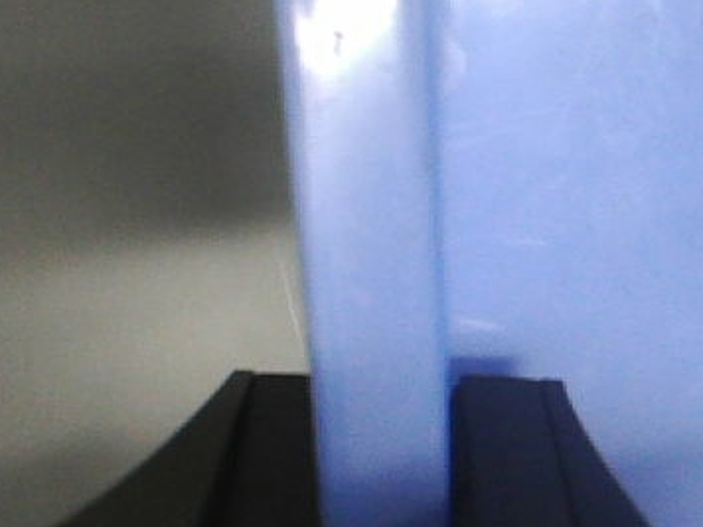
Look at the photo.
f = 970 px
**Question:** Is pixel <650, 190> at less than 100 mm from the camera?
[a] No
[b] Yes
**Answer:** [a] No

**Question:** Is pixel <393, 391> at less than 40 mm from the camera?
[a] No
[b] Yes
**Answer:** [a] No

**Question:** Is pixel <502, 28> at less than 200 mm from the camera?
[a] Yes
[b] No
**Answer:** [a] Yes

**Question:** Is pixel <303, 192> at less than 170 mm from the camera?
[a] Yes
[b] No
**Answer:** [a] Yes

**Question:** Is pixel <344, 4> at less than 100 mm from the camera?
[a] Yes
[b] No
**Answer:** [a] Yes

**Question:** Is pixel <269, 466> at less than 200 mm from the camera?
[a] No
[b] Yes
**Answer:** [b] Yes

